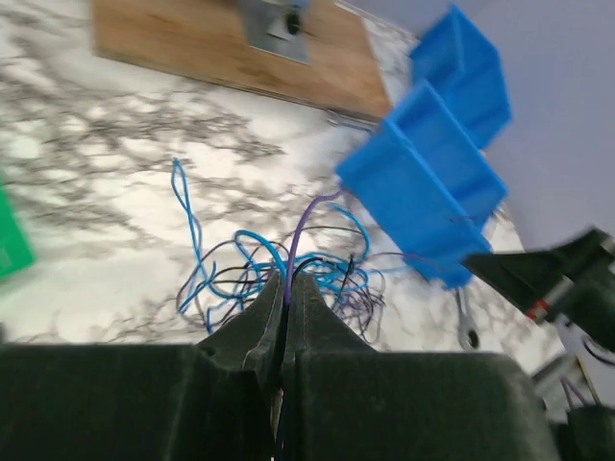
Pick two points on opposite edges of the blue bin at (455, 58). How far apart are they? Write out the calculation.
Real size: about 23.4 cm
Opposite edges: (424, 34), (509, 119)
Size in the image = sqrt((509 - 424)^2 + (119 - 34)^2) = 120 px
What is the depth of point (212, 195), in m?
0.378
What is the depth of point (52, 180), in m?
0.295
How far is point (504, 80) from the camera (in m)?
0.713
